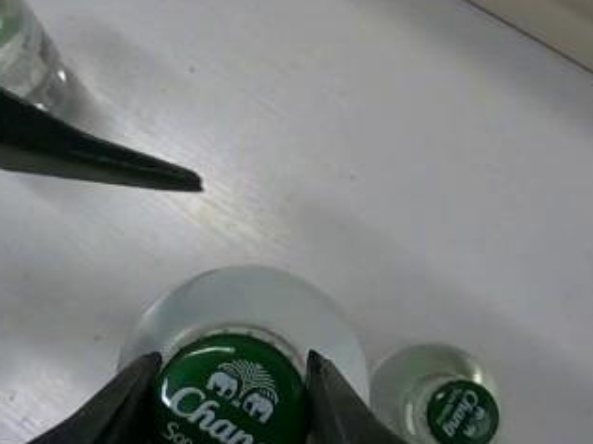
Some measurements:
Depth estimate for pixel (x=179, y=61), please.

Approx. 48.0cm

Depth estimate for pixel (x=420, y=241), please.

Approx. 45.9cm

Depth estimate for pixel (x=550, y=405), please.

Approx. 44.0cm

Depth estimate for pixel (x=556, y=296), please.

Approx. 45.4cm

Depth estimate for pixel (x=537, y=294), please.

Approx. 45.4cm

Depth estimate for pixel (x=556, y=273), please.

Approx. 45.7cm

